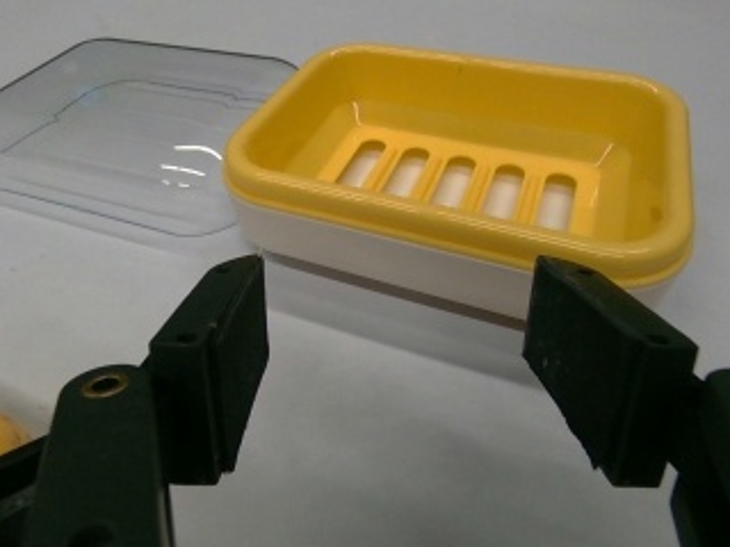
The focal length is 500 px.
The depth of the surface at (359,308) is 6.0 in.
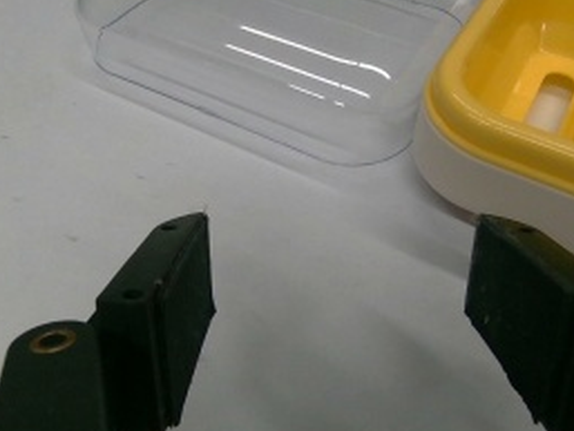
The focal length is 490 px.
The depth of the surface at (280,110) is 6.5 in.
